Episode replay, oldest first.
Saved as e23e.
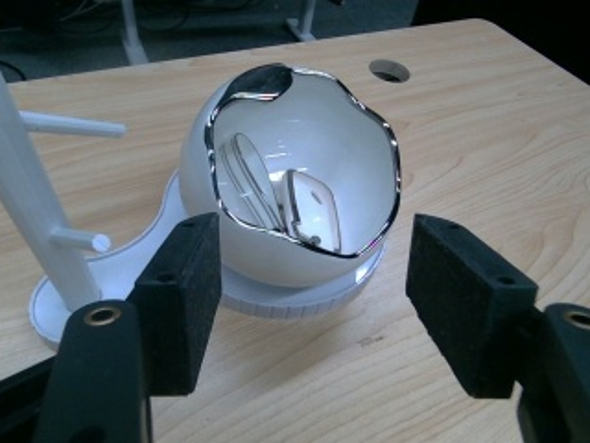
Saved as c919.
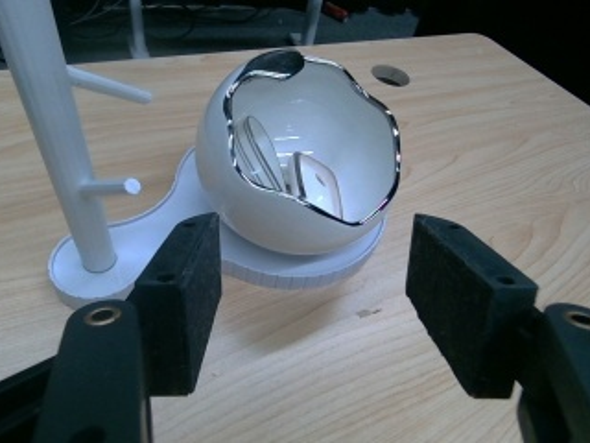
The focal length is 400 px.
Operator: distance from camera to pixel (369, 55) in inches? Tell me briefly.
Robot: 20.8 inches from the camera.
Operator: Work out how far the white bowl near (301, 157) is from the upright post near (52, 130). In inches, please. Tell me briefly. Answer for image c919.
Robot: Somewhere around 6.9 inches.
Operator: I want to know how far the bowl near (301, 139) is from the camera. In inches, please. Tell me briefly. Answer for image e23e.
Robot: 11.0 inches from the camera.
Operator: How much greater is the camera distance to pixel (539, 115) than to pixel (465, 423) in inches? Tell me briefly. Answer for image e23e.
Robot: That's about 8.9 inches.
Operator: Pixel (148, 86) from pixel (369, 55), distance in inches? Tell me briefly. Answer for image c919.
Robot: Best guess: 11.4 inches.
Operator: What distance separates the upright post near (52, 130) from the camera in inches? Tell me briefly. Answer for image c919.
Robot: 6.5 inches, roughly.
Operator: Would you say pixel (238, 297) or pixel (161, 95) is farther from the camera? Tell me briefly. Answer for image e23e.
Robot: The farther one is pixel (161, 95).
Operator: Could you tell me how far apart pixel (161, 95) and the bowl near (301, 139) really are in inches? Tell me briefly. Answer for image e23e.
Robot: About 7.2 inches, straight-line.
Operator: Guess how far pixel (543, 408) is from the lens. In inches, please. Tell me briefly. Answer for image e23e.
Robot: Close to 2.6 inches.
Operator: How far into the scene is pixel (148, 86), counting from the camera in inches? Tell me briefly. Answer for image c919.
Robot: Somewhere near 15.6 inches.
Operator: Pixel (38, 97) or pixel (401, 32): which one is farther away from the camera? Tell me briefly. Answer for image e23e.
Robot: It would be pixel (401, 32).
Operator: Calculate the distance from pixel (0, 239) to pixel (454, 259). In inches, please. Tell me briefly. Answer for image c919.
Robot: Just about 11.3 inches.
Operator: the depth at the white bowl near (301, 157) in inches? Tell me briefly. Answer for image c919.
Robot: Estimated at 11.8 inches.
